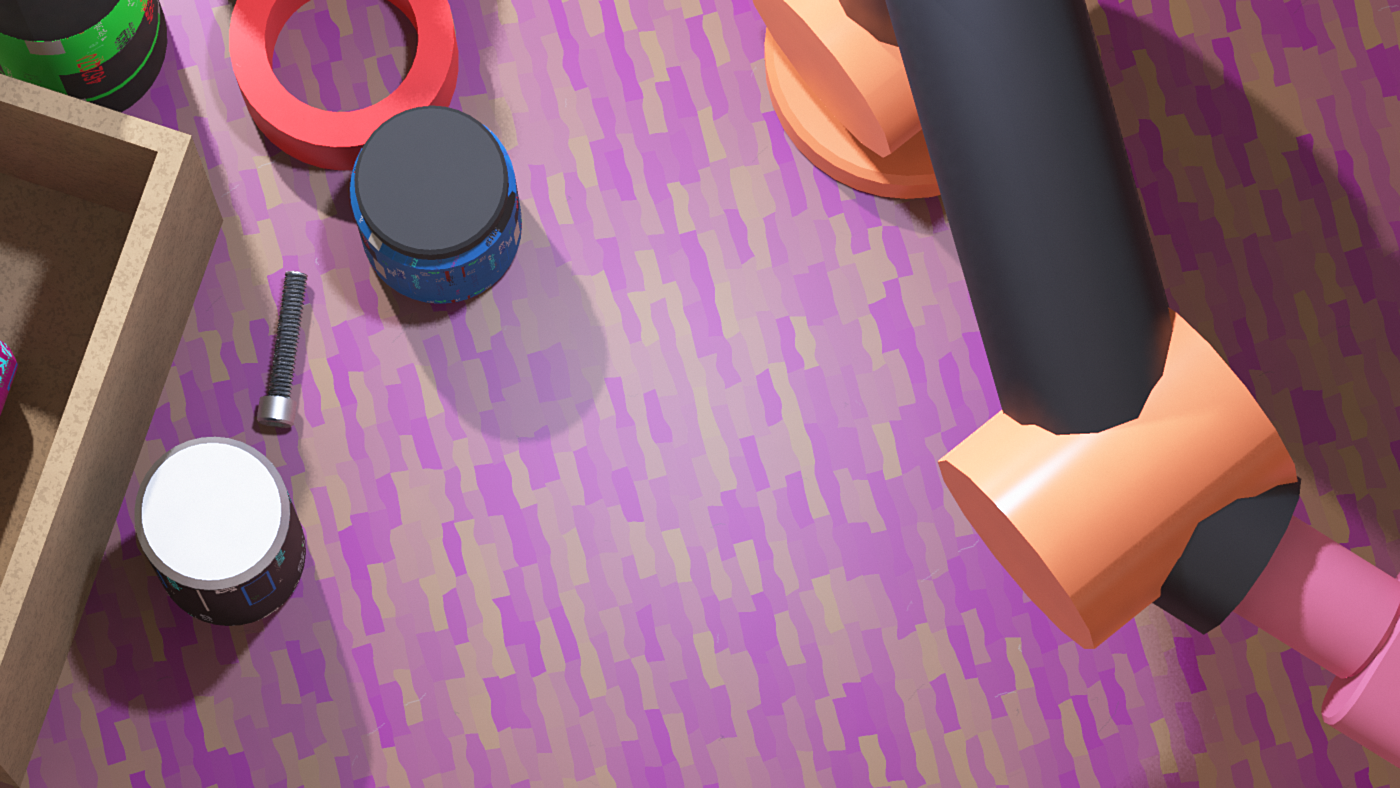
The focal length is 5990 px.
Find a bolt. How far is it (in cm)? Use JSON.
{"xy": [284, 356], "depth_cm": 295.3}
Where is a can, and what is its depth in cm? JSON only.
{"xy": [220, 531], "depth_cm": 283.7}
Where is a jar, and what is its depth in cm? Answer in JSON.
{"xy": [436, 204], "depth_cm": 287.9}
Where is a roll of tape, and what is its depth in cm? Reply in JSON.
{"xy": [329, 128], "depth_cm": 294.1}
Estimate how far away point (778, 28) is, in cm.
288.2
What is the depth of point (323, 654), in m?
2.94
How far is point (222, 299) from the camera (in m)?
2.97
